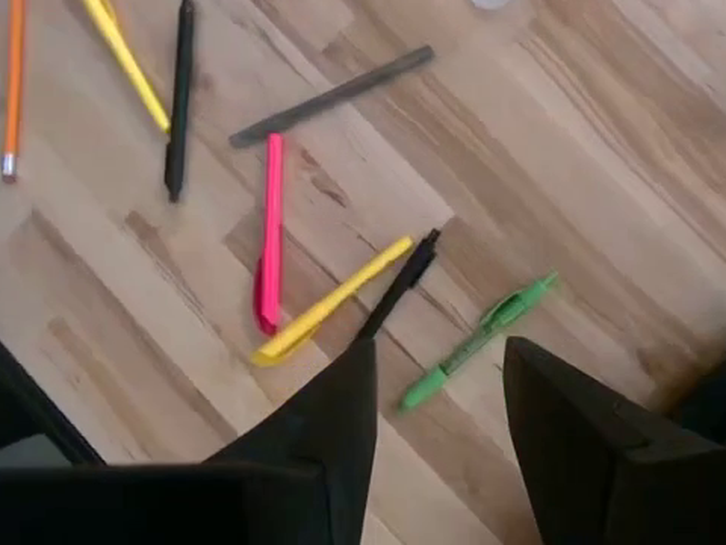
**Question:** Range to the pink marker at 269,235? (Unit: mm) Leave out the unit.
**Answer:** 340

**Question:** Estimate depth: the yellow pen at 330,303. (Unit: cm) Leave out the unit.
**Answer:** 33.4

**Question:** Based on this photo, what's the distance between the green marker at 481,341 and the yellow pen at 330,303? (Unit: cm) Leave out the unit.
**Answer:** 10.4

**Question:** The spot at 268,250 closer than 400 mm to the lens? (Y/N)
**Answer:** Y.

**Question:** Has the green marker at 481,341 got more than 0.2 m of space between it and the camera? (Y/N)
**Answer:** Y.

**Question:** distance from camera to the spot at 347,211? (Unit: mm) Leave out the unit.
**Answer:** 338

